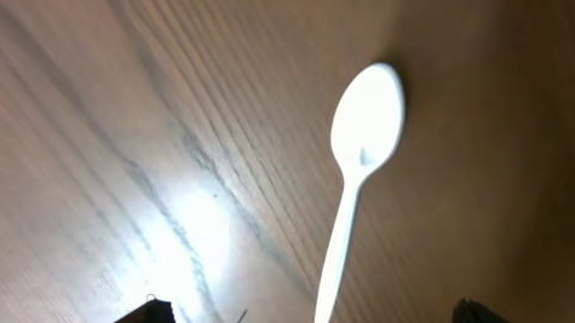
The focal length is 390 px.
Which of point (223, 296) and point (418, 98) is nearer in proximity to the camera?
point (418, 98)

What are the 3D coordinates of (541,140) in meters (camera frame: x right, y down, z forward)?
(0.151, -0.012, 0.224)

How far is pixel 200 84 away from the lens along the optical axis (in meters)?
0.24

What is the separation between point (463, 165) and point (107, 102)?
217 mm

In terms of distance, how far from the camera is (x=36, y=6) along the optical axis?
9.45 inches

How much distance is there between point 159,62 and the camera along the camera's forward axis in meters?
0.24

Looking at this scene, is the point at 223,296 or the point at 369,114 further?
the point at 223,296

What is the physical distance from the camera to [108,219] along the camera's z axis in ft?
0.84

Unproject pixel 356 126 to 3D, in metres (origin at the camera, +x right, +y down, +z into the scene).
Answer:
(0.039, -0.019, 0.221)

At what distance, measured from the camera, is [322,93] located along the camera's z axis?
232 millimetres

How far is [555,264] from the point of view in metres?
0.23

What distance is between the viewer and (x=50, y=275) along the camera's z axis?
0.866 feet

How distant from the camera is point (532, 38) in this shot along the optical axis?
0.22 meters

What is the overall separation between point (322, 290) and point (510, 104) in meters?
0.16

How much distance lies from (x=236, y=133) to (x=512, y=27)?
0.556 feet

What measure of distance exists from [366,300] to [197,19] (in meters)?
0.20

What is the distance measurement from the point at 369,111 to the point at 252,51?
0.251 ft

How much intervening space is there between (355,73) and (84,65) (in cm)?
16.0

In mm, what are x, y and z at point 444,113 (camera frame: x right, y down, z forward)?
(92, -28, 227)

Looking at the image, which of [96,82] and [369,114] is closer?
[369,114]

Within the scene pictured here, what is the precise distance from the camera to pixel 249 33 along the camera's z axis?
23.1cm
